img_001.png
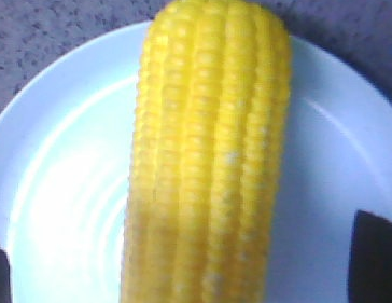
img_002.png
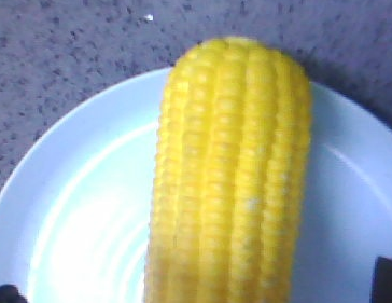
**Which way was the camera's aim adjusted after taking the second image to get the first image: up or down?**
down

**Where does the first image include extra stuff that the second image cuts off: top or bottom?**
bottom

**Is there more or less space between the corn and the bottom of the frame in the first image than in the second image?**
more

